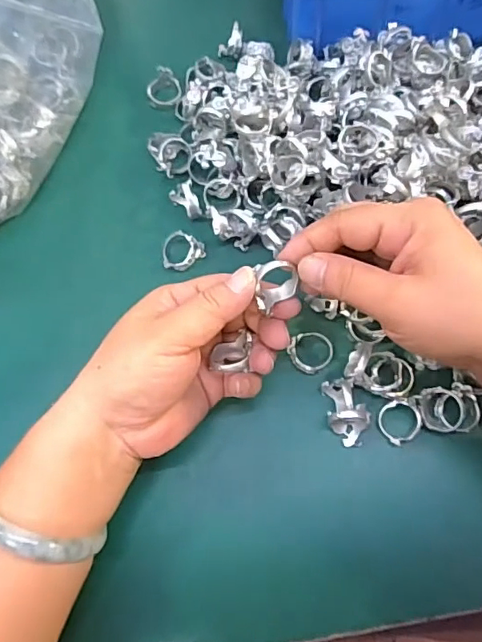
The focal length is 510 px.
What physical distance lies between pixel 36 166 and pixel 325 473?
0.963 feet

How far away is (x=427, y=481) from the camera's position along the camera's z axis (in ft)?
1.00

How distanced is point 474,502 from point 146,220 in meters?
0.28

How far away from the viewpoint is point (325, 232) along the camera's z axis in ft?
0.81

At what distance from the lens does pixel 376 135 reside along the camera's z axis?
323mm

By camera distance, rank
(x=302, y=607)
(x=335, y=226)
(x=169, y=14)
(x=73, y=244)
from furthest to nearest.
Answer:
(x=169, y=14)
(x=73, y=244)
(x=302, y=607)
(x=335, y=226)

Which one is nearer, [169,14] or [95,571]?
[95,571]

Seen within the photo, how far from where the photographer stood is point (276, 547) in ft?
0.97

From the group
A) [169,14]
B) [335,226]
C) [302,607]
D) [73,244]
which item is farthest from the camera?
[169,14]

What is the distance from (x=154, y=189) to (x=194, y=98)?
72mm

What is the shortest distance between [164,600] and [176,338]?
0.503 ft

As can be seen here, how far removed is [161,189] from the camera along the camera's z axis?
0.38 m

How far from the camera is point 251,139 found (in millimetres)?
346

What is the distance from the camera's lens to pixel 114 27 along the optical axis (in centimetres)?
43.5

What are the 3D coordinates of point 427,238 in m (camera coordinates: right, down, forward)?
(0.082, -0.036, 0.221)

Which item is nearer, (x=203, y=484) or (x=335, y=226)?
(x=335, y=226)

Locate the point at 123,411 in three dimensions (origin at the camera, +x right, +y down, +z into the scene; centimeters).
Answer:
(-5.5, 4.2, 24.6)

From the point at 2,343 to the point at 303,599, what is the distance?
245mm

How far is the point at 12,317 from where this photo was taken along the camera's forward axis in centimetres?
35.4

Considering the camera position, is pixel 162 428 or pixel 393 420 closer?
pixel 162 428

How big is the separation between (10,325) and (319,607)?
0.26 meters

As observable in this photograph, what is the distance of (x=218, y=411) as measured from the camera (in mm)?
320

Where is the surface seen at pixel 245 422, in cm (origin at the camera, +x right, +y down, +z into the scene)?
(0.3, 6.2, 31.7)
